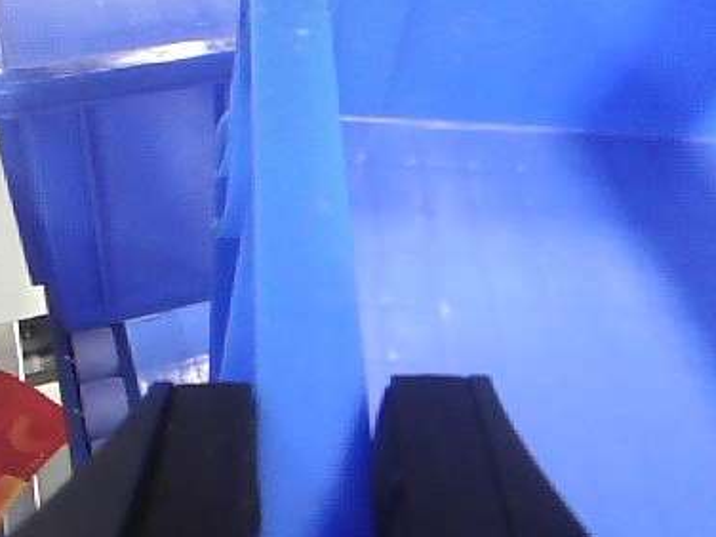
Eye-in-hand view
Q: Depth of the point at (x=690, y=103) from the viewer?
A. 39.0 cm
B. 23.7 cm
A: A
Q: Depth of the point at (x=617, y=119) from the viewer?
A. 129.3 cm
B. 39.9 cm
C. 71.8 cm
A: B
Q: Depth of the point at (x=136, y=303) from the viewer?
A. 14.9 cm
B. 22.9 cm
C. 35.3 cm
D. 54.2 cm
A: D
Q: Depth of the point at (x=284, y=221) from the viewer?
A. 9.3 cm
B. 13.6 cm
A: B
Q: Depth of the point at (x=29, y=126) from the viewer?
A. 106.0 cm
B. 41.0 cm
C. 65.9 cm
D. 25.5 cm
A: B
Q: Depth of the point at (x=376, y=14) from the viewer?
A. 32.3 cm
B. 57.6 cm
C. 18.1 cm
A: A
